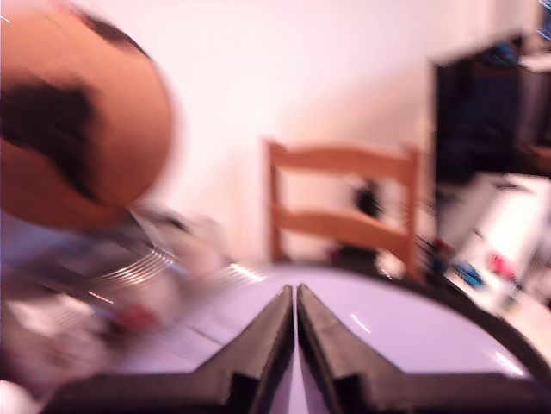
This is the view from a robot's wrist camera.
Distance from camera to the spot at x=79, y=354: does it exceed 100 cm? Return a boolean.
false
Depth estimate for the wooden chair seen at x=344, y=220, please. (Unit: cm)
approx. 84.4 cm
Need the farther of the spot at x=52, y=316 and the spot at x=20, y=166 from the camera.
the spot at x=52, y=316
